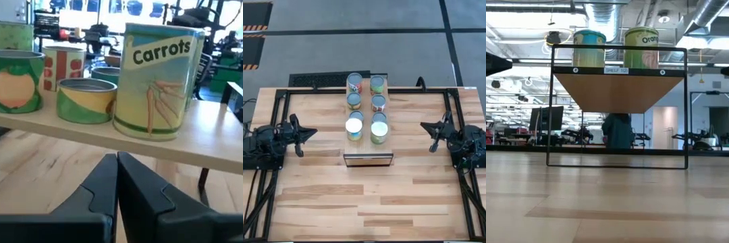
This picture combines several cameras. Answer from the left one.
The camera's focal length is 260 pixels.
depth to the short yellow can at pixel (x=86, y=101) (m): 0.24
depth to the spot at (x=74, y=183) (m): 0.39
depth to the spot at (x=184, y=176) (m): 0.45
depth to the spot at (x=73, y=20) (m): 3.50
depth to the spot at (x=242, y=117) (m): 0.70
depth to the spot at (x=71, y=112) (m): 0.24
